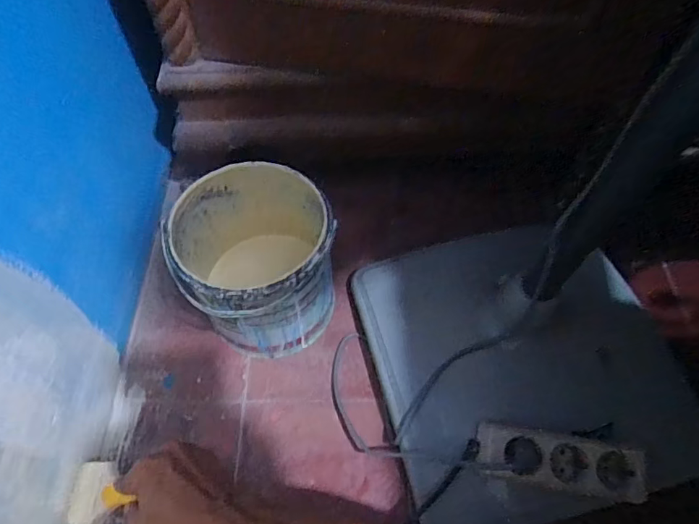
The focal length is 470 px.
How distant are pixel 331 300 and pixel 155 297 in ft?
0.84

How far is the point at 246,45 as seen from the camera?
576mm

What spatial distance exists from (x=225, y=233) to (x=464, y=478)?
1.371 feet

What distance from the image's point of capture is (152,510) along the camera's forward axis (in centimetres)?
38.3

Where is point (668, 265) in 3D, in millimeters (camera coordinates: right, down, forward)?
(453, 5, 667)

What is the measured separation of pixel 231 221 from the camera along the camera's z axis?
629 millimetres

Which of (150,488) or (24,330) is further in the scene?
(24,330)

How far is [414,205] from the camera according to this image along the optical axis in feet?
2.25

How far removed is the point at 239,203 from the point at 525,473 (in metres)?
0.45

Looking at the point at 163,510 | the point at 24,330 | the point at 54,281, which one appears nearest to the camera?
the point at 163,510

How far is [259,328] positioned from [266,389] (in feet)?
0.33

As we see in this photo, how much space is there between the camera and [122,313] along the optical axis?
2.024 ft

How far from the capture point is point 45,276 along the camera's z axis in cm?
46.9

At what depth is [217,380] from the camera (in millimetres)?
613

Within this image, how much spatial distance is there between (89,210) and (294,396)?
335 millimetres

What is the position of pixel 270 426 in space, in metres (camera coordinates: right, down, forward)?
(-0.098, 0.203, 0.579)

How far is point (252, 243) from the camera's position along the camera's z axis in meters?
0.67

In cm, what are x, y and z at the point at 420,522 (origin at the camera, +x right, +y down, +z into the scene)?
(7.7, 28.6, 51.4)

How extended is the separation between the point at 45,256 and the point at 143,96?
1.081 feet

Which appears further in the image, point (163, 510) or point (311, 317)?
point (311, 317)

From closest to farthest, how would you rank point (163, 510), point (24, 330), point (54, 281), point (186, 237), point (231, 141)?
point (163, 510), point (24, 330), point (54, 281), point (186, 237), point (231, 141)

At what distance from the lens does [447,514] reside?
50.3 cm

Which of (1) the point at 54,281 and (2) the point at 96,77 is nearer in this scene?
(1) the point at 54,281
